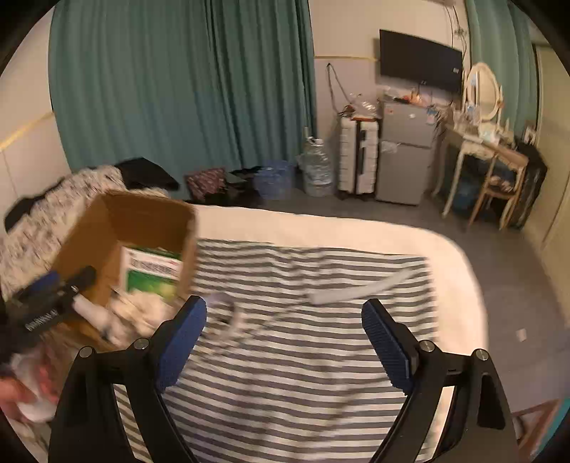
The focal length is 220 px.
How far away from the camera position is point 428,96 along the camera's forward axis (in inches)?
47.15

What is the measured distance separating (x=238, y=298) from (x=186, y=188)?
5.231ft

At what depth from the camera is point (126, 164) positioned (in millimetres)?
598

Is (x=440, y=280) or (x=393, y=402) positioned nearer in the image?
(x=393, y=402)

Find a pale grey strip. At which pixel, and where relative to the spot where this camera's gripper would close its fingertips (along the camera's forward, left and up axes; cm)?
(360, 289), offset (21.5, -12.5, -4.7)

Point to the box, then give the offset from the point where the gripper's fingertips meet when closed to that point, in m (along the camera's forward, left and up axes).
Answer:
[142, 221], offset (0.237, 0.281, 0.071)

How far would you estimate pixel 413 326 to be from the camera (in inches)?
11.12

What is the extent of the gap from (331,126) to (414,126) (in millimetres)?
739

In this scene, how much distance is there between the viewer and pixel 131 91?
84.7 cm

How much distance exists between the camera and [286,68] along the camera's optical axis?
1461 millimetres

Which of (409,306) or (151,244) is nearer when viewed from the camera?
(409,306)

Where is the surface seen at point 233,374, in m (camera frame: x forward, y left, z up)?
(0.266, 0.073, -0.194)

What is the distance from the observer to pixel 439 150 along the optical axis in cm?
141.4

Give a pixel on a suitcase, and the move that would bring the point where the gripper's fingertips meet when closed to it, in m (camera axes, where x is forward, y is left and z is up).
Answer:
(356, 156), offset (1.292, -0.507, 0.617)

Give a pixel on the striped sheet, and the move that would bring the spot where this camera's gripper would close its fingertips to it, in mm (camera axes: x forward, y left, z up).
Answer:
(303, 373), offset (131, -25, -149)

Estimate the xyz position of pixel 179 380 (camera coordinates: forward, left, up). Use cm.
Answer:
(25.2, 15.8, -21.4)

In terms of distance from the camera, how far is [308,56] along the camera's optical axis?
1.320 m

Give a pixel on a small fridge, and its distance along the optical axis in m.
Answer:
(406, 150), 1.266 m

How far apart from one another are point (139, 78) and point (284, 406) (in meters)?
1.650

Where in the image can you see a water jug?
(316, 167)

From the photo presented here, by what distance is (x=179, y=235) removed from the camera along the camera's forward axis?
39.5 centimetres

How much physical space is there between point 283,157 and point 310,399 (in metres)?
2.068

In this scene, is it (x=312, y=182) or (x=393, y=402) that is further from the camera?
(x=312, y=182)
